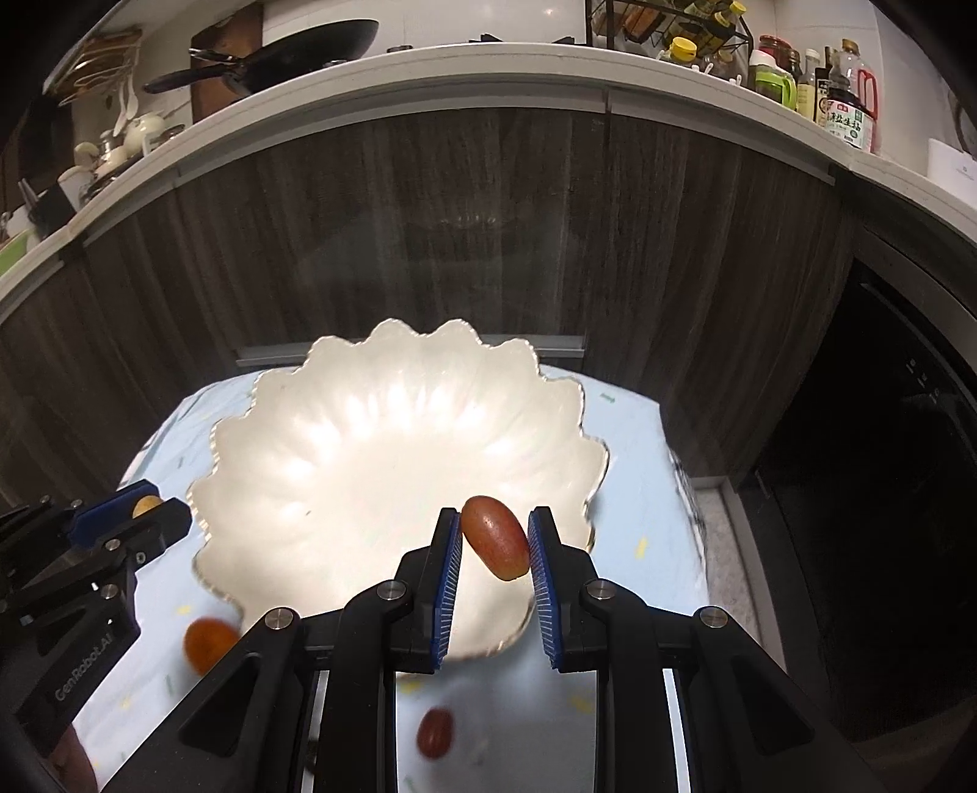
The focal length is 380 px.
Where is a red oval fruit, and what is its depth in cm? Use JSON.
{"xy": [493, 532], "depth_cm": 10.9}
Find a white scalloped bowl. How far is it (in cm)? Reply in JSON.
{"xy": [337, 472], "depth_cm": 28.9}
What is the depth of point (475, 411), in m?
0.313
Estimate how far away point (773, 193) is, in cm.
31.7
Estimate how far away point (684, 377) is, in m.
0.549
